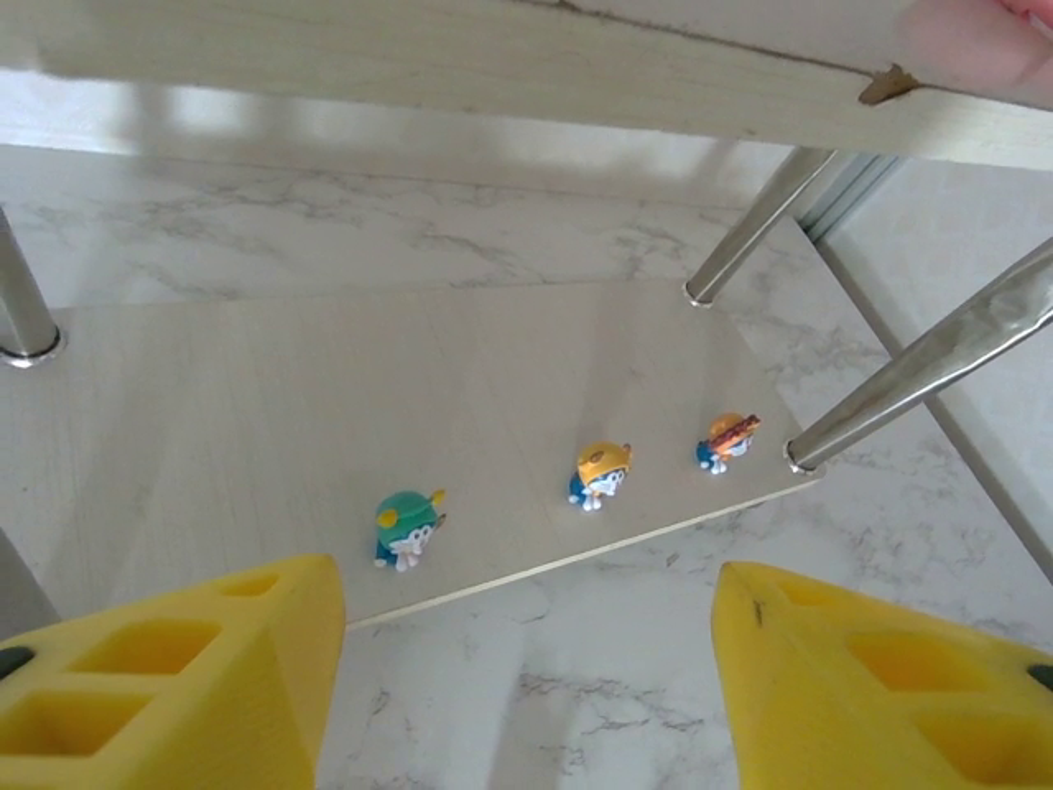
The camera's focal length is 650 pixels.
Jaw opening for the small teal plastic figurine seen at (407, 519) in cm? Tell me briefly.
About 2.6cm, judging by the image.
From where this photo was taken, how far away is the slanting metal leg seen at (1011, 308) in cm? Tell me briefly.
That's 34.5cm.
